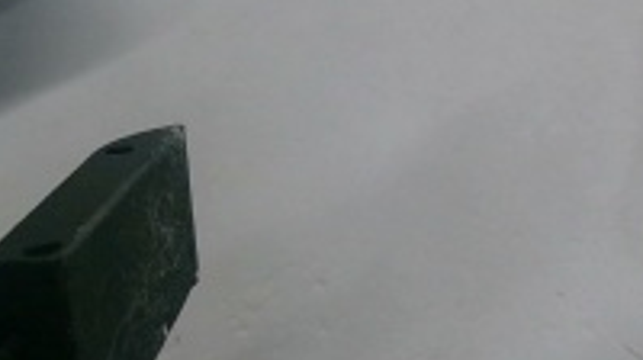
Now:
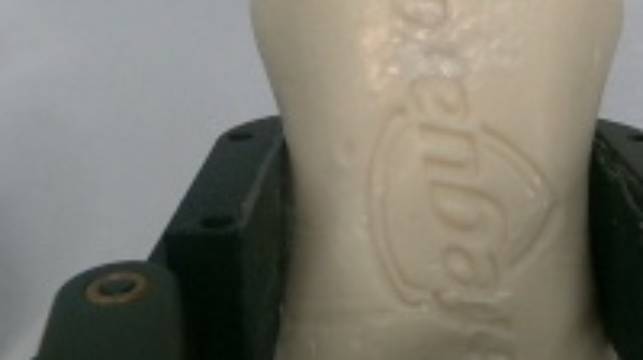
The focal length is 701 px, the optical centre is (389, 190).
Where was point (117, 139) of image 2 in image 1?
out of view
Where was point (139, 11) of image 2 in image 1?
out of view
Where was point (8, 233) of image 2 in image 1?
out of view
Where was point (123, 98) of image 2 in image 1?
out of view
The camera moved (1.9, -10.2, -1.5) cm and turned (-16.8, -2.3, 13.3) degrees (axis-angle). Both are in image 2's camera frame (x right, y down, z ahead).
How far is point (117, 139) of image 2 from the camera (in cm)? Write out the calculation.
Match in image 1: out of view, so can't triangulate
Depth ≈ 18.7 cm
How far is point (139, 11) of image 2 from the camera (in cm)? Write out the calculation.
Match in image 1: out of view, so can't triangulate
Depth ≈ 19.3 cm
